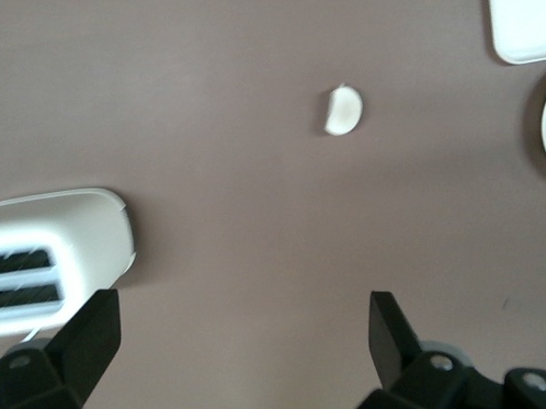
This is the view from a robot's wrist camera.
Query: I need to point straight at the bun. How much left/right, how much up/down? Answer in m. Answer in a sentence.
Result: Shift it 0.106 m right and 0.087 m up.
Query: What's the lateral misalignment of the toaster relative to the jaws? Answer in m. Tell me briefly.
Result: Should be 0.275 m left.
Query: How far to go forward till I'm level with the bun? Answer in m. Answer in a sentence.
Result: It's 0.410 m.
